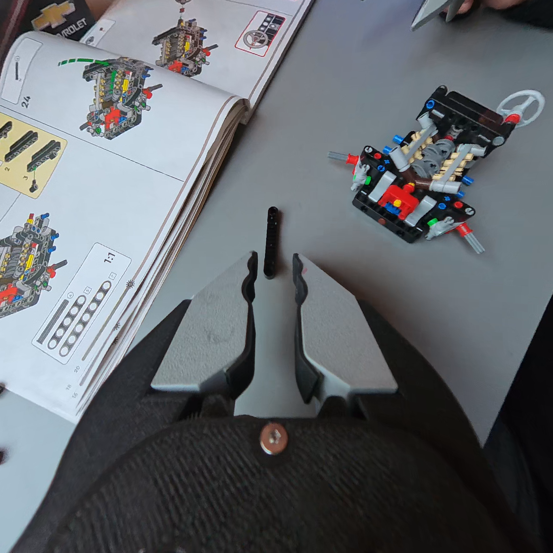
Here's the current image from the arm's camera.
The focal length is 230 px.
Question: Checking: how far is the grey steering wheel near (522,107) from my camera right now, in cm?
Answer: Roughly 14.9 centimetres.

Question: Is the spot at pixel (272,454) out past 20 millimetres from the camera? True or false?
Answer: True.

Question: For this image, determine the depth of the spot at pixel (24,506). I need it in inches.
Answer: Roughly 5.3 inches.

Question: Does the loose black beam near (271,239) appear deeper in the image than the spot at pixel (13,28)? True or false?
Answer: False.

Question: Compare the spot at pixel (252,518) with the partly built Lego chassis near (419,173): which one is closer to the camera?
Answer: The spot at pixel (252,518).

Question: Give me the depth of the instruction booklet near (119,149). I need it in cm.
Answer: Roughly 18.1 centimetres.

